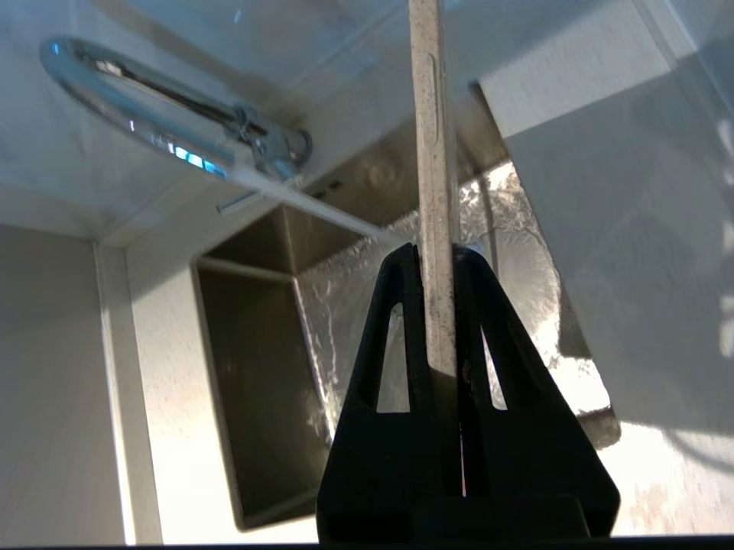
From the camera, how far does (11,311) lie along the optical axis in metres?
0.728

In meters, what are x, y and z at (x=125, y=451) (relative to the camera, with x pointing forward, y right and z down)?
(0.757, -0.369, 0.270)

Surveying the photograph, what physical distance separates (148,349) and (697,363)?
0.781m

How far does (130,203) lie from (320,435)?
0.474 metres

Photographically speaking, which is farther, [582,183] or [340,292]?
[340,292]

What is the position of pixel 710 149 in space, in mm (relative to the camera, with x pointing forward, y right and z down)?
(390, 284, -104)

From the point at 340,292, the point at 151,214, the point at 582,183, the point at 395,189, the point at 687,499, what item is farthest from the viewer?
the point at 340,292

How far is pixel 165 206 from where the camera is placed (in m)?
0.769

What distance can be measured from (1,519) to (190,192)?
48.6 cm

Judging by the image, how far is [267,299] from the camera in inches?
34.07

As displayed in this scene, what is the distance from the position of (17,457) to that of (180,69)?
1.796 feet

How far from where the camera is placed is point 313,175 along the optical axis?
0.663 meters

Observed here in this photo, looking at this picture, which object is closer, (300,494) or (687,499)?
(687,499)

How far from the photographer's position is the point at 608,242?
43.1cm

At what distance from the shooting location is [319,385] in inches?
34.16

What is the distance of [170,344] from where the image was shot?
806 mm

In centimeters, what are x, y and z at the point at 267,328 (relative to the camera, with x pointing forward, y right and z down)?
(83.7, -16.7, 9.2)

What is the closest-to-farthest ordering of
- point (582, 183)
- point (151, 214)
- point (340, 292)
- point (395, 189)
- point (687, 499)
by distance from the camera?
1. point (687, 499)
2. point (582, 183)
3. point (395, 189)
4. point (151, 214)
5. point (340, 292)

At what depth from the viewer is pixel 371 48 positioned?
56.8cm

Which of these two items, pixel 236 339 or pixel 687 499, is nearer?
pixel 687 499

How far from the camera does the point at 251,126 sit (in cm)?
59.5

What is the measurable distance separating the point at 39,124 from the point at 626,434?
686 mm

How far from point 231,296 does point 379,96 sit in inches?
15.74
